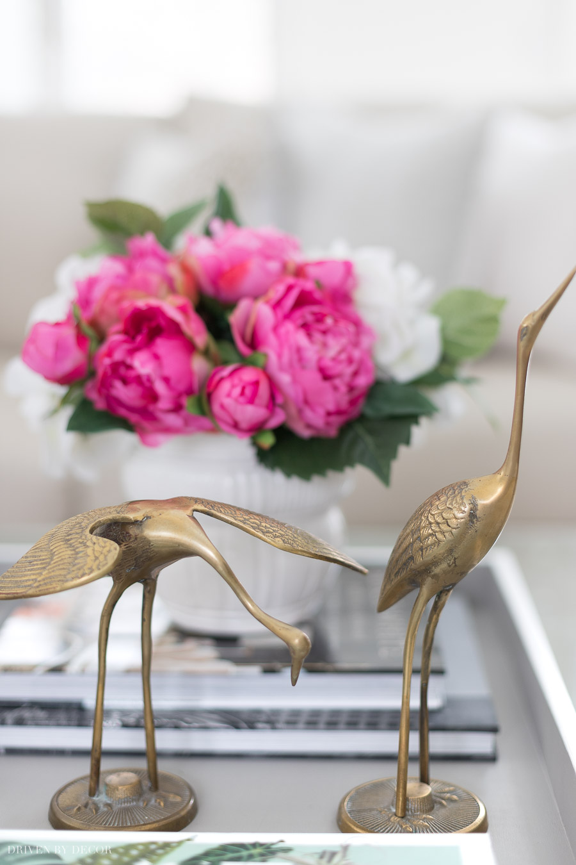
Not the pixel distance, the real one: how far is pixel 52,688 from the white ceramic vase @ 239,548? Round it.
roughly 19cm
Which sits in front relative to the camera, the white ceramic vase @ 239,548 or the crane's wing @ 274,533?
the crane's wing
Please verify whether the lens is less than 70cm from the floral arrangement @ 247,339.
nope
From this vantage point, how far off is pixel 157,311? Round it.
roughly 96cm
